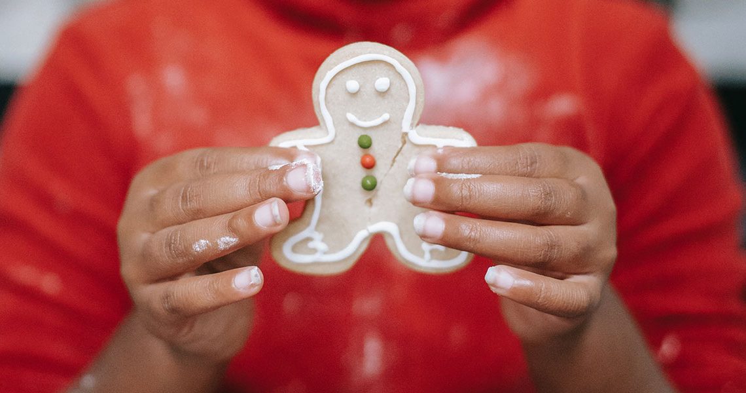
camera depth of the cookie near (364, 165): 36.0cm
width of the cookie near (364, 165) in scene: 8.2cm
